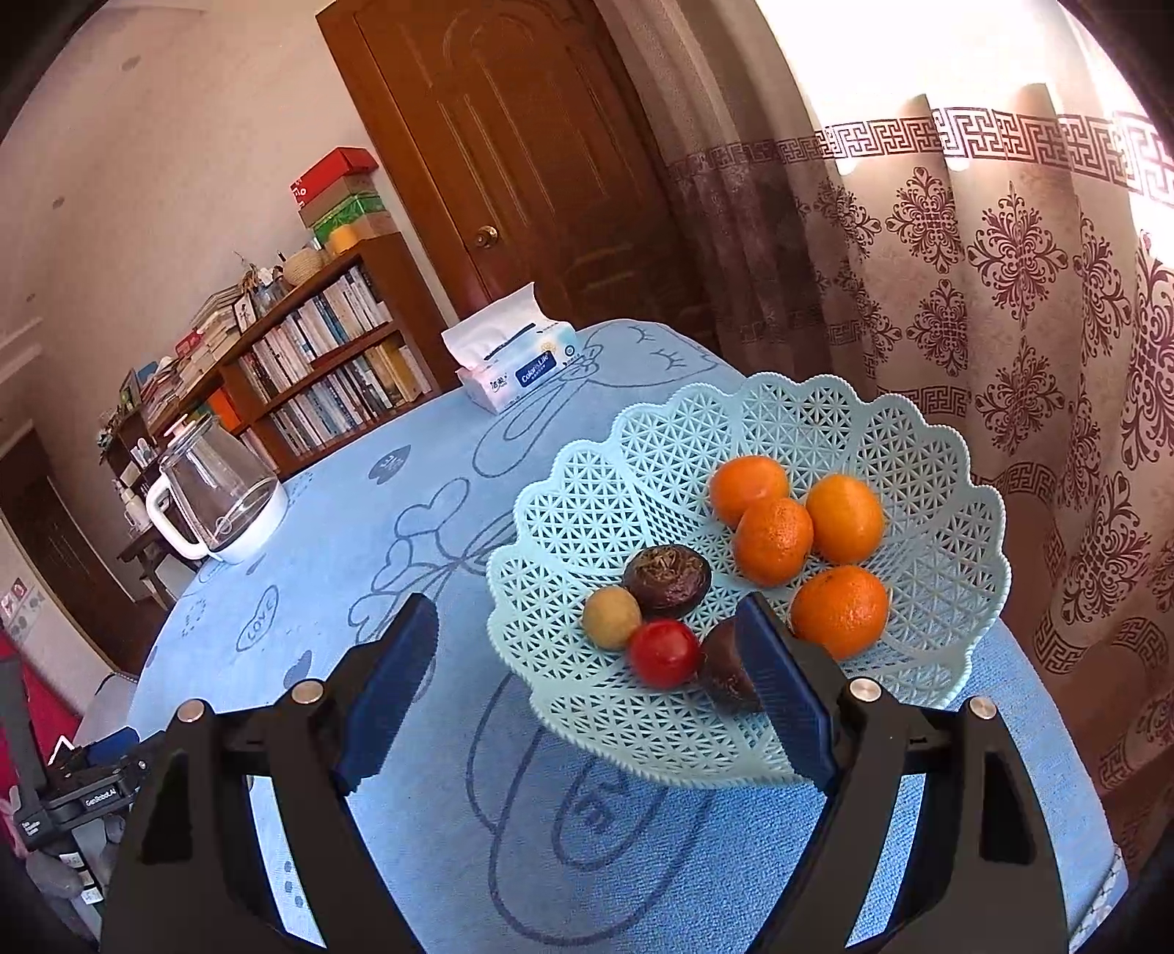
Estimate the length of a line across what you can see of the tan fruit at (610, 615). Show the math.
Actual size ≈ 2.6 cm
Endpoints: (591, 642), (628, 592)
Apparent size = √((628 − 591)² + (642 − 592)²) = 62 px
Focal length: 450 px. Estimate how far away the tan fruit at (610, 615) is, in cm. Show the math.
Distance = focal length × actual size / apparent size = 450 × 2.6 / 62 = 18.9 cm
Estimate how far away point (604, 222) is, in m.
1.191
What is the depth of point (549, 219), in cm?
119.7
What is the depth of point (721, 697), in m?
0.141
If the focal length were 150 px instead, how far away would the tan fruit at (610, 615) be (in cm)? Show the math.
Distance = focal length × actual size / apparent size = 150 × 2.6 / 62 = 6.3 cm
